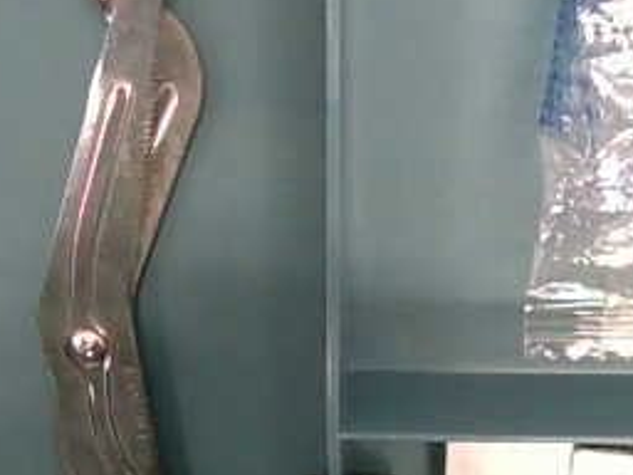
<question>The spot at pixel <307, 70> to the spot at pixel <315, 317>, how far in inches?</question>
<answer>1.3 in</answer>
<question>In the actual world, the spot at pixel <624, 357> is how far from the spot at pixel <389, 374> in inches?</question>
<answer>1.3 in</answer>
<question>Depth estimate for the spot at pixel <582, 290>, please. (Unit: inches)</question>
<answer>4.9 in</answer>
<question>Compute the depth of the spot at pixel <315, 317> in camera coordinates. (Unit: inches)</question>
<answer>5.5 in</answer>
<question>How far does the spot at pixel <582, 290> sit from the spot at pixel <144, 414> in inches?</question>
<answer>2.5 in</answer>
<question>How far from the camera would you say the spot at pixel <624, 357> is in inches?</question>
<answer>5.1 in</answer>
